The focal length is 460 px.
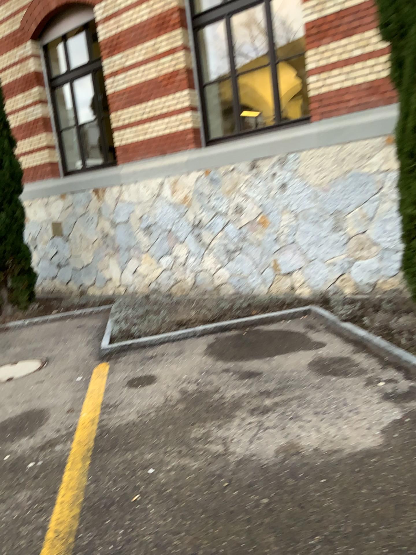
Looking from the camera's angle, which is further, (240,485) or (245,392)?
(245,392)

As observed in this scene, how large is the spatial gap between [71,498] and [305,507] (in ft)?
3.88

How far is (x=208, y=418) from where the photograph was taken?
9.80 feet

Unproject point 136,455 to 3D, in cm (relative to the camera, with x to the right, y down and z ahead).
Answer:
(-41, 108, 268)

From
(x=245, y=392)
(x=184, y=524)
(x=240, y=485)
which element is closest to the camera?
(x=184, y=524)

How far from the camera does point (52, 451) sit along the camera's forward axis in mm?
2910

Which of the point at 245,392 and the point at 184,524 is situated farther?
the point at 245,392

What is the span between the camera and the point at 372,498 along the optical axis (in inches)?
78.8

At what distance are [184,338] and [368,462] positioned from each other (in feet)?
8.95

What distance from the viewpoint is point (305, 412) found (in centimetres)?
286

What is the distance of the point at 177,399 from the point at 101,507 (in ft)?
3.92

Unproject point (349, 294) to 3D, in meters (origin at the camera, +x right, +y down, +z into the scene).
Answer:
(1.46, 0.24, 4.70)

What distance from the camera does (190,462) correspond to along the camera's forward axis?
2.53m

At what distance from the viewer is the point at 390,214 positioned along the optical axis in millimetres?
4672

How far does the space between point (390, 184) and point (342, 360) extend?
206 cm

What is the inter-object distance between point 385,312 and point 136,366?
2.25 m

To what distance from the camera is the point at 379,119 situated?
4.91m

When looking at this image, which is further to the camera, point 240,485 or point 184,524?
point 240,485

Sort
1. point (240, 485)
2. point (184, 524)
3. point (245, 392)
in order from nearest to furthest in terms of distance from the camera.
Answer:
point (184, 524) → point (240, 485) → point (245, 392)

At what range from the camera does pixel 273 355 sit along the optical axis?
3951 mm

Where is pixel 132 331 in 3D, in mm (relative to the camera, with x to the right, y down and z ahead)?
(-806, 649, 4934)

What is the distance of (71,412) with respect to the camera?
3.47 metres

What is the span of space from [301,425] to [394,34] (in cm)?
269
